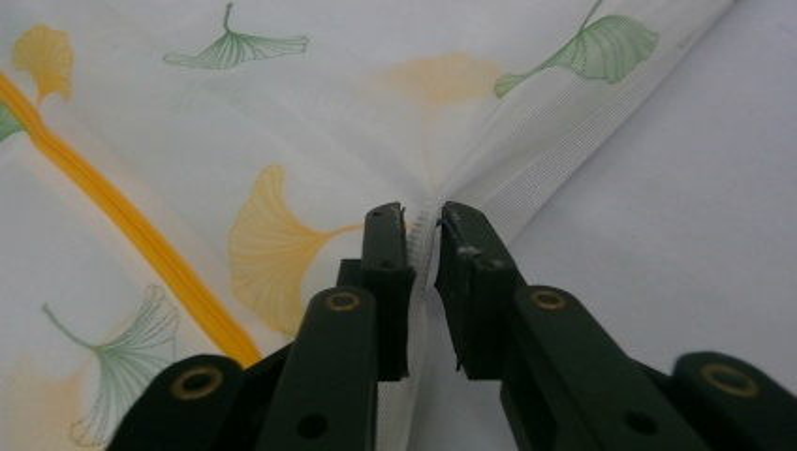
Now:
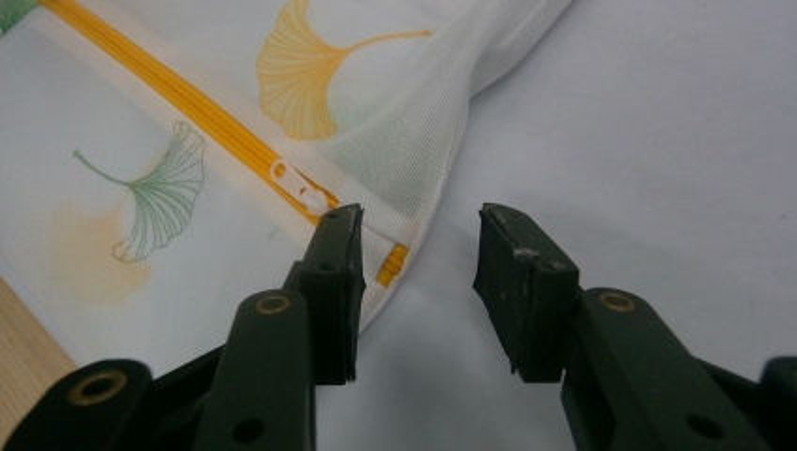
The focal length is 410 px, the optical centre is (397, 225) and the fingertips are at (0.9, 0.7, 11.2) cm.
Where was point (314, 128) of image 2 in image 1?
[289, 322]
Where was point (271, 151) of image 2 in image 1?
[248, 337]
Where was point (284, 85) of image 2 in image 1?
[259, 268]
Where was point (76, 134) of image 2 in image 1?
[47, 282]
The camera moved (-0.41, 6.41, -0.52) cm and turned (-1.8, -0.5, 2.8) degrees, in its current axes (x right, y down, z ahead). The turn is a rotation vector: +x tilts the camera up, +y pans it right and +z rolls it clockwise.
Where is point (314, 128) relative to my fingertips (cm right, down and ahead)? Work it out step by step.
Match in image 1: (289, 322)
Lens distortion: small
With the camera's turn undone = (289, 322) rotated by (1.8, 0.5, -2.8) degrees = (298, 313)
Disparity in y = 313 - 128 = 185 px
Pixels from centre = 313 - 225 = 88 px
Depth = (focal length * move down - pixels from centre * move ahead) / disparity = (410 * 6.41 - 88 * (-0.52)) / 185 = (2628.1 - (-45.76)) / 185 = 2673.86 / 185 = 14.5 cm
Right of the camera = (x - centre x) * depth / focal length = (314 - 397) * 14.5 / 410 = -2.9 cm
Down from the camera = (y - centre y) * depth / focal length = (128 - 225) * 14.5 / 410 = -3.4 cm
Offset = (right, down, depth) - fingertips = (-2.9, -3.4, 14.5) - (0.9, 0.7, 11.2) = (-3.8, -4.1, 3.3) cm
If I closed now, would that point be between the fingertips? no
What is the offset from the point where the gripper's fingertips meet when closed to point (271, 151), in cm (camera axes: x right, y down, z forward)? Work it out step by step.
Match in image 1: (248, 337)
Lens distortion: small
With the camera's turn undone = (248, 337) rotated by (1.8, 0.5, -2.8) degrees = (259, 330)
Disparity in y = 330 - 151 = 179 px
Pixels from centre = 330 - 225 = 105 px
Depth = (focal length * move down - pixels from centre * move ahead) / disparity = (410 * 6.41 - 105 * (-0.52)) / 179 = (2628.1 - (-54.6)) / 179 = 2682.7 / 179 = 15.0 cm
Right of the camera = (x - centre x) * depth / focal length = (271 - 397) * 15.0 / 410 = -4.6 cm
Down from the camera = (y - centre y) * depth / focal length = (151 - 225) * 15.0 / 410 = -2.7 cm
Offset = (right, down, depth) - fingertips = (-4.6, -2.7, 15.0) - (0.9, 0.7, 11.2) = (-5.5, -3.4, 3.8) cm
If I closed now, would that point be between the fingertips? no
